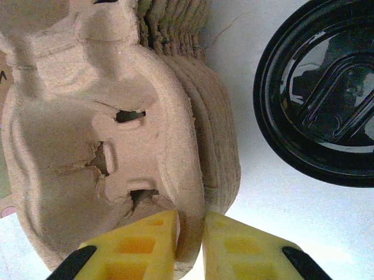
The distance between the lens and the loose black lid at pixel column 318, row 93 is 12.2 cm.
The spot at column 229, row 225 and the loose black lid at pixel column 318, row 93 are 9.0 cm apart.
Of the spot at column 138, row 146 and the spot at column 263, row 100, the one in front from the camera's view is the spot at column 263, row 100.
The image puts the spot at column 188, row 26 at a depth of 13.1 cm.
